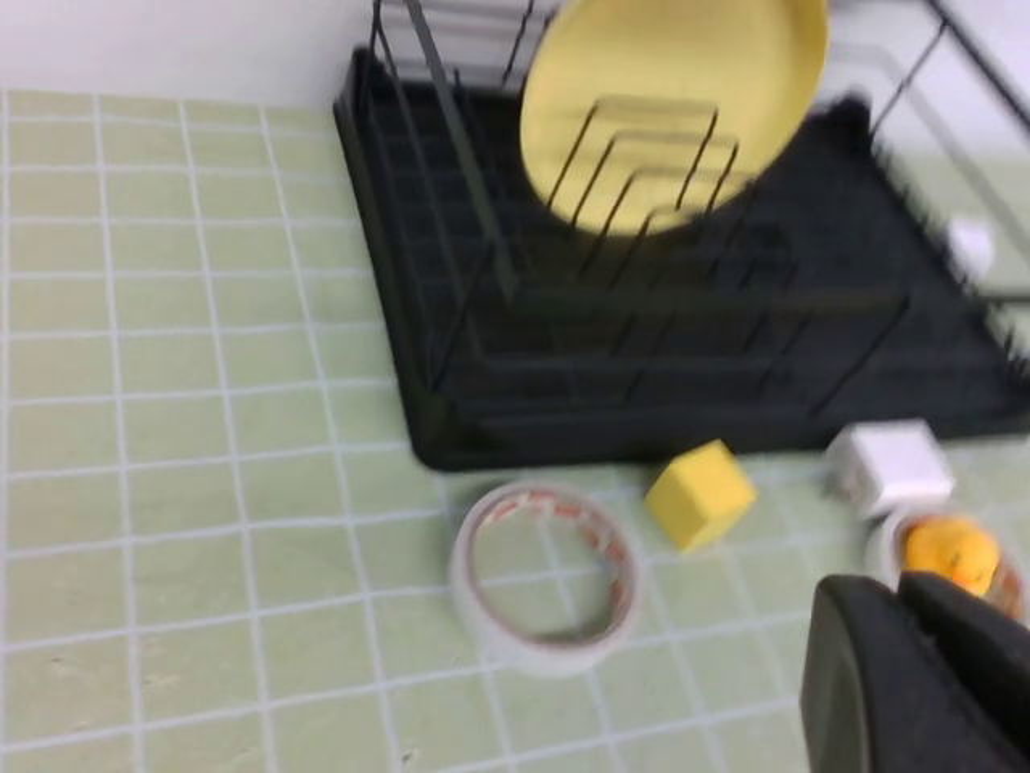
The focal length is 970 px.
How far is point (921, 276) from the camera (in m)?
0.71
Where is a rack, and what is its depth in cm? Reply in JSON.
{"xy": [810, 306], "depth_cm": 46.7}
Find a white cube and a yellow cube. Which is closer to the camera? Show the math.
White cube: at (889, 466), depth ≈ 55.7 cm
Yellow cube: at (702, 491), depth ≈ 49.6 cm
Comparison: 49.6 < 55.7
Closer: yellow cube
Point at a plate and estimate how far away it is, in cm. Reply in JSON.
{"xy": [678, 92], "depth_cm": 58.7}
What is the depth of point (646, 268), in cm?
63.6
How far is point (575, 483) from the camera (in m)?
0.53
